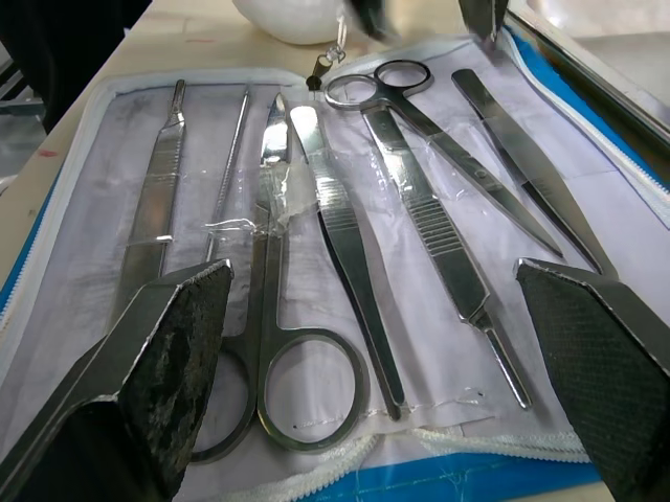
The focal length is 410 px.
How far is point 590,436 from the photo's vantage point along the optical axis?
0.233 ft

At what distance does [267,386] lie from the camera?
0.085 metres

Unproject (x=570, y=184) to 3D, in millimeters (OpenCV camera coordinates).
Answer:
(69, -18, 119)

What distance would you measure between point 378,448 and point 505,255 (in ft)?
0.188

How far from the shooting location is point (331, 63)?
0.607ft

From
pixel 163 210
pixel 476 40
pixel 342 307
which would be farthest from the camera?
pixel 476 40

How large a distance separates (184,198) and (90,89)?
3.85 inches

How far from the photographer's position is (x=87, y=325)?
93mm

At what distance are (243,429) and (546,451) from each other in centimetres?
5.5

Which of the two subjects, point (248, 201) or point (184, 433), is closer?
point (184, 433)

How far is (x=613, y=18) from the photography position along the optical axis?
0.661 ft

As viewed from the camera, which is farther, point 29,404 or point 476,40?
point 476,40

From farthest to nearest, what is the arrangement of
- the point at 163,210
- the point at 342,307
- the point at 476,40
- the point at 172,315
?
the point at 476,40 → the point at 163,210 → the point at 342,307 → the point at 172,315

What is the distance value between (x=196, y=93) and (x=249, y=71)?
0.090 feet

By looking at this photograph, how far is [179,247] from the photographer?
0.111 meters

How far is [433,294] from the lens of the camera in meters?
0.098

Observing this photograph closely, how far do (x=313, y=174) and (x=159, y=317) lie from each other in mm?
76

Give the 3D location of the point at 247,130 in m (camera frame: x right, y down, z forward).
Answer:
(-0.030, -0.042, 0.146)

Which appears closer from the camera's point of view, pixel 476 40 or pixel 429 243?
pixel 429 243

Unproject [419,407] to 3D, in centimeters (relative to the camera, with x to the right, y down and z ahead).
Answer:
(1.7, 3.1, 8.0)

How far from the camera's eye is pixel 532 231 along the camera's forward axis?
10.8cm

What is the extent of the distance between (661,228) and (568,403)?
0.057m

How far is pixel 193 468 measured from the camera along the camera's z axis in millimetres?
74
